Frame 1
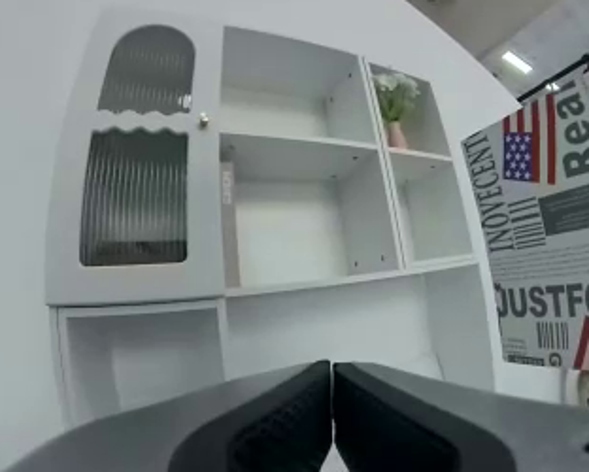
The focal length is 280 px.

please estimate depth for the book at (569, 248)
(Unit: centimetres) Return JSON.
{"result_cm": 18.1}

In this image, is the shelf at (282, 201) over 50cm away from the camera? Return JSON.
{"result": true}

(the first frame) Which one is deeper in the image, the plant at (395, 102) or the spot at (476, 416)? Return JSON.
{"result": "plant at (395, 102)"}

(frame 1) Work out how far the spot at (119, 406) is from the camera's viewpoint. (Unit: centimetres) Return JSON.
{"result_cm": 57.3}

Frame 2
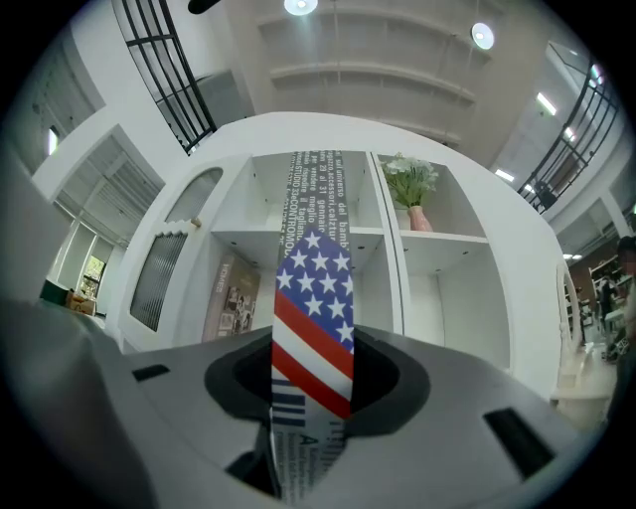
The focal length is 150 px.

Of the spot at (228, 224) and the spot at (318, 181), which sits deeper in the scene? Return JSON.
{"result": "spot at (228, 224)"}

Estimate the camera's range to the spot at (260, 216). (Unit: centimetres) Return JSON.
{"result_cm": 55.5}

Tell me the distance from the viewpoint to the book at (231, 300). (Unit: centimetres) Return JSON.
{"result_cm": 33.5}

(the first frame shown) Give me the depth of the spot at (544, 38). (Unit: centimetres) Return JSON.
{"result_cm": 293.0}

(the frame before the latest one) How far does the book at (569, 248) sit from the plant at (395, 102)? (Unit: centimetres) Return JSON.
{"result_cm": 71.1}

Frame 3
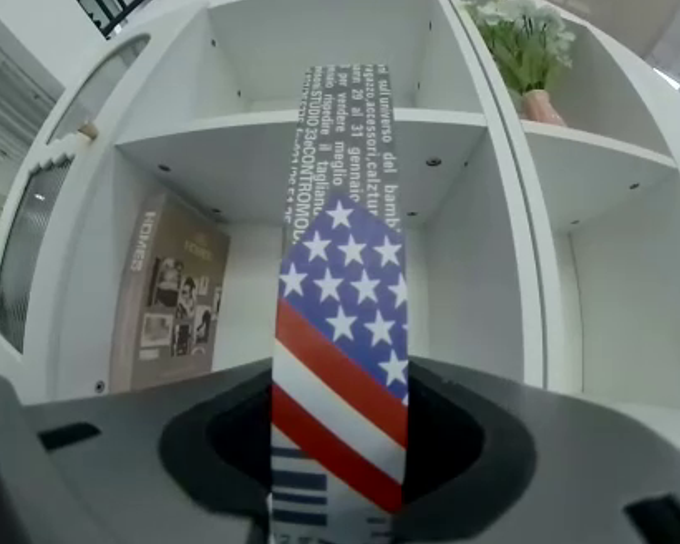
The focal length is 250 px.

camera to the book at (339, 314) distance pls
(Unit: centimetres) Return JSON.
{"result_cm": 8.4}

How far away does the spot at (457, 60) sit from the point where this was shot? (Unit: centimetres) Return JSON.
{"result_cm": 20.2}

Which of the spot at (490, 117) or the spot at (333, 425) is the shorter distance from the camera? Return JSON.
{"result": "spot at (333, 425)"}

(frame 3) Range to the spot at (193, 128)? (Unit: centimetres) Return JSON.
{"result_cm": 19.2}

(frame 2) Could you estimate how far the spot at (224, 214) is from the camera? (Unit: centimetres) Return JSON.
{"result_cm": 34.9}

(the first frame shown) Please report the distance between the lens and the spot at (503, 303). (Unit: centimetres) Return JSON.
{"result_cm": 24.6}

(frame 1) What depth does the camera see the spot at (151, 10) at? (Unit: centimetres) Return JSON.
{"result_cm": 52.9}

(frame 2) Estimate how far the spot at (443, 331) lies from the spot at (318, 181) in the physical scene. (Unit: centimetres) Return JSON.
{"result_cm": 57.0}

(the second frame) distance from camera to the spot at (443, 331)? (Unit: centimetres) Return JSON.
{"result_cm": 36.3}

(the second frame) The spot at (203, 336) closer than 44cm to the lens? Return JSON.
{"result": true}

